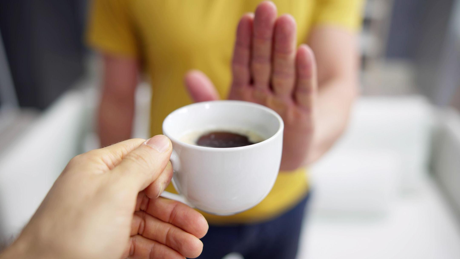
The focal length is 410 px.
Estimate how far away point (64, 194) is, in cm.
22.9
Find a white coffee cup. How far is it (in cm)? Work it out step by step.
Location: (224, 164)
Edge pixels: (171, 199), (276, 113)
Apparent size = √((276 - 171)² + (199 - 113)²) = 136 px
Actual size ≈ 9.1 cm
Depth = focal length · actual size / apparent size = 410 · 9.1 / 136 = 27.4 cm
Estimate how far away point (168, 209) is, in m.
0.277
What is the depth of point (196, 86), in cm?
37.9
